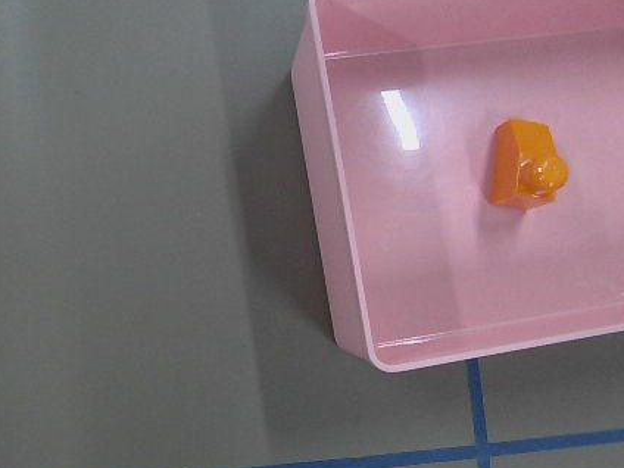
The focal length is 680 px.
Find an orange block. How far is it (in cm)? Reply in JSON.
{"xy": [530, 172], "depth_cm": 48.3}
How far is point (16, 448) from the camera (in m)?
0.473
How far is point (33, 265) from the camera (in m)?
0.485
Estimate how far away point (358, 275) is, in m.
0.408
